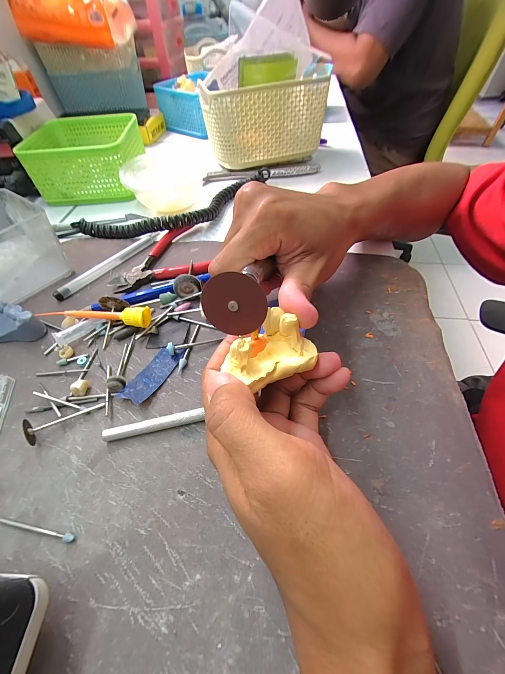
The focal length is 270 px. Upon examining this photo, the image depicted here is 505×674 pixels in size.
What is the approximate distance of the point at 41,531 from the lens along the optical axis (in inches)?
5.48

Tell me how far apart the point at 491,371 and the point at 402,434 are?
1.211 m

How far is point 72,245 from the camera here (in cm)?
30.9

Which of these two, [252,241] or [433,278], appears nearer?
[252,241]

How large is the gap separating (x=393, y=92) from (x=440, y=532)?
3.705 ft

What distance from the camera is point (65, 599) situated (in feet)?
0.403

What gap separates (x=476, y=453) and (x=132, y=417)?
21.6 centimetres

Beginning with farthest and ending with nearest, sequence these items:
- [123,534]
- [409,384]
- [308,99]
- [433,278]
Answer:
[433,278], [308,99], [409,384], [123,534]

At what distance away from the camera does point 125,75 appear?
51.4 centimetres

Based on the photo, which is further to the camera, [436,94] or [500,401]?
[436,94]

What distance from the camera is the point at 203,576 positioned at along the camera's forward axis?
129 millimetres

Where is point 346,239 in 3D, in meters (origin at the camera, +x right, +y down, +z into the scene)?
(0.068, -0.070, 0.203)

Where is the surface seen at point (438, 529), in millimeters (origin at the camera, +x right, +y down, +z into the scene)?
(96, 100, 141)

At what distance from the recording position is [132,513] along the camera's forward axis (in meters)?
0.146

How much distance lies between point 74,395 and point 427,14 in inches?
44.62

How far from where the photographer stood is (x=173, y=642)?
0.114 m

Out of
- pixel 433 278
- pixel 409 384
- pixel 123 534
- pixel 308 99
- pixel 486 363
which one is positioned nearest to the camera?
pixel 123 534

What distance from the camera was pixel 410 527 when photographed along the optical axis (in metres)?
0.141

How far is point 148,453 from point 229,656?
0.101m

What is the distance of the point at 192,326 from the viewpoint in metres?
0.231

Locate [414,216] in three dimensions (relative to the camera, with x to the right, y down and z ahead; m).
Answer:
(0.155, -0.115, 0.272)

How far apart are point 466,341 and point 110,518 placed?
1.425 metres

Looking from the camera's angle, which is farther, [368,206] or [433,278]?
[433,278]
